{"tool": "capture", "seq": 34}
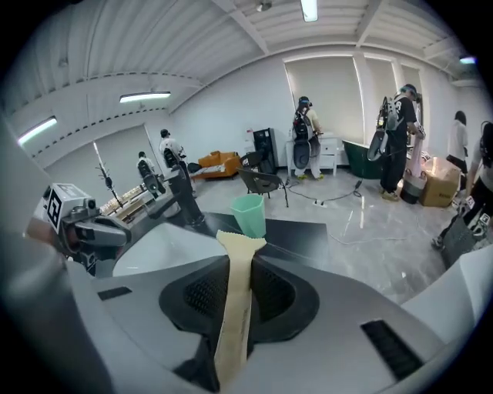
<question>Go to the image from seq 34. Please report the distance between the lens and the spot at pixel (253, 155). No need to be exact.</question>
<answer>About 2.2 metres</answer>
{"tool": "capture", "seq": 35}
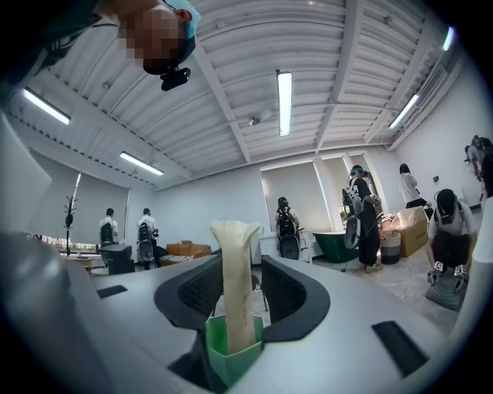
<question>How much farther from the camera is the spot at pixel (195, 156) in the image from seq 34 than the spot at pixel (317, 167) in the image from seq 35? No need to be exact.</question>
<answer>1.0 metres</answer>
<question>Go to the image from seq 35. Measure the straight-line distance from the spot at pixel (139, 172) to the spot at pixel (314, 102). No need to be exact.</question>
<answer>About 4.8 metres</answer>
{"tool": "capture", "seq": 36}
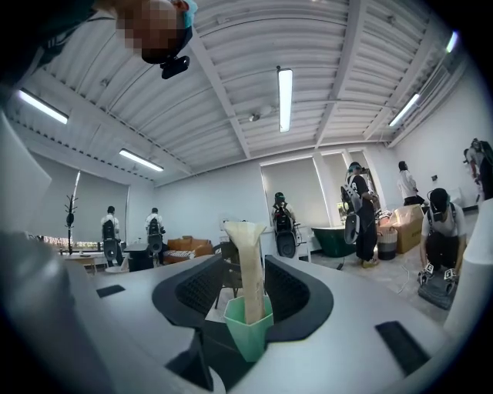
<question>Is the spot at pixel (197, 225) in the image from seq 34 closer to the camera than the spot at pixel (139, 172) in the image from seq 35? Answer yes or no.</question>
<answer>Yes</answer>
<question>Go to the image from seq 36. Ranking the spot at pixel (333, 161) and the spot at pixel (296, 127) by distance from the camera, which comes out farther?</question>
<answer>The spot at pixel (333, 161)</answer>
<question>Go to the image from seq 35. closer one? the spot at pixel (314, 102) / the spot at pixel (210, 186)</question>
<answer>The spot at pixel (314, 102)</answer>
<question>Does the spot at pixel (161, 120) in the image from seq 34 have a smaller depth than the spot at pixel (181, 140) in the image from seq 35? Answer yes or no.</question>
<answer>No</answer>
